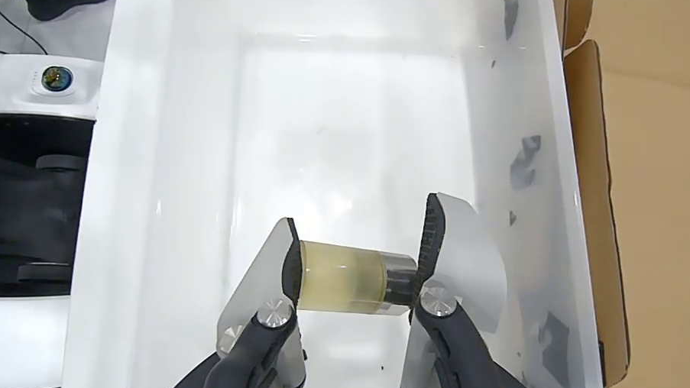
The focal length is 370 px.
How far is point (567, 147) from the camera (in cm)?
17.5
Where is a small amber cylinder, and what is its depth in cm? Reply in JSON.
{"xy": [338, 278], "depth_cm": 12.6}
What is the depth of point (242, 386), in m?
0.072
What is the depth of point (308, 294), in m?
0.124
